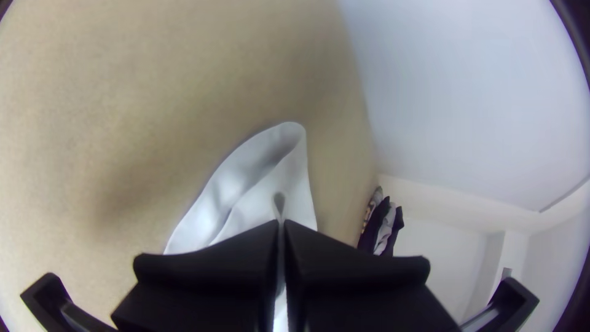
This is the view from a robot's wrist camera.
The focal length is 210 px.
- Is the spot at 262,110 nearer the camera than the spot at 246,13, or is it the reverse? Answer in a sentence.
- It's the spot at 246,13.
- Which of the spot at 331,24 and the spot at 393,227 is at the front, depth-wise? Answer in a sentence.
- The spot at 331,24 sits closer.
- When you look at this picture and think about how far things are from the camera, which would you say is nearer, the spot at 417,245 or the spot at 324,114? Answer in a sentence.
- That would be the spot at 324,114.
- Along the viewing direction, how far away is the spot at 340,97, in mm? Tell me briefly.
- Looks like 266 mm.
